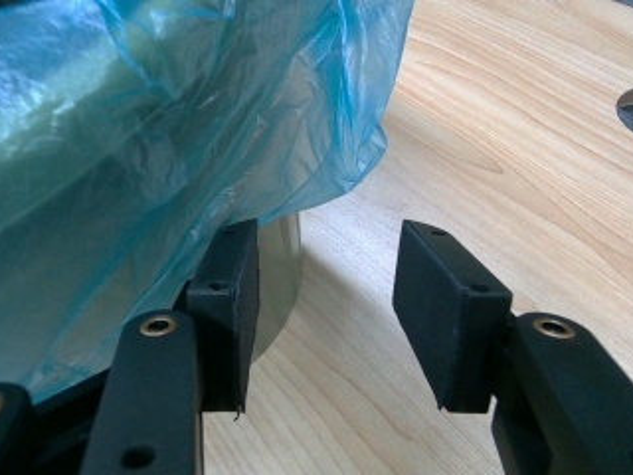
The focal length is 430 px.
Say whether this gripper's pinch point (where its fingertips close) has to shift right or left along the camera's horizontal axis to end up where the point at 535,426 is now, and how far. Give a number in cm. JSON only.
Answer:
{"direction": "right", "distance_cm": 3.2}

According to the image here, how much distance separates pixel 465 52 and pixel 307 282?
22.0 cm

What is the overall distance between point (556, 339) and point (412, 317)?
35mm

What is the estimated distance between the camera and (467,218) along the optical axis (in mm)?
264

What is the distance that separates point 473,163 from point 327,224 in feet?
0.34

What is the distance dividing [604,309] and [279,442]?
0.586 feet

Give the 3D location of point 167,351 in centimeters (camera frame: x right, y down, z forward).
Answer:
(-2.2, 1.7, 6.2)

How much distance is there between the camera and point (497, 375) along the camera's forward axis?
7.7cm

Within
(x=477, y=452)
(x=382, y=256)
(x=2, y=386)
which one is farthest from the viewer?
(x=382, y=256)

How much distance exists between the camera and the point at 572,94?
0.995 ft

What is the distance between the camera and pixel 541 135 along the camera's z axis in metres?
0.29

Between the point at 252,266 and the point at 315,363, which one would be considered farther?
the point at 315,363

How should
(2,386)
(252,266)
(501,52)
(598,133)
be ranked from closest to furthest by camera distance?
(2,386) → (252,266) → (598,133) → (501,52)

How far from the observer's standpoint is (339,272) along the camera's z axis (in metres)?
0.25

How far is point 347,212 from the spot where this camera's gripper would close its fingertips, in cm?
16.3

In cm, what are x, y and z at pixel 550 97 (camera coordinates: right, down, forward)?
(15.9, -9.5, 30.3)

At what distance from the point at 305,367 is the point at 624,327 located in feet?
0.53

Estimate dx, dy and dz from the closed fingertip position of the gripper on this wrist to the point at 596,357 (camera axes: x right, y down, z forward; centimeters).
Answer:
(3.9, 1.1, -4.8)

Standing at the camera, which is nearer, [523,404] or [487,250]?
[523,404]

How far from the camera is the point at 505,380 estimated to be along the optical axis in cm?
7.4

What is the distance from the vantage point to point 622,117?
292mm

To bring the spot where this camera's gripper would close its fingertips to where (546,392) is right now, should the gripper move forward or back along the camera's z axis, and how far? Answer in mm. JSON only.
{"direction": "back", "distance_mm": 54}

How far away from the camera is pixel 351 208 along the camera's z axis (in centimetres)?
27.5

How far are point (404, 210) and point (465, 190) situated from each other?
0.04 m

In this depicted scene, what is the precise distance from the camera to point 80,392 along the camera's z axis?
2.46 inches

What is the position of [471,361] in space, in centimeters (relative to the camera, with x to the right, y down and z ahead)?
(2.7, 2.2, 7.8)

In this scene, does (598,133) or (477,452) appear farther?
(598,133)
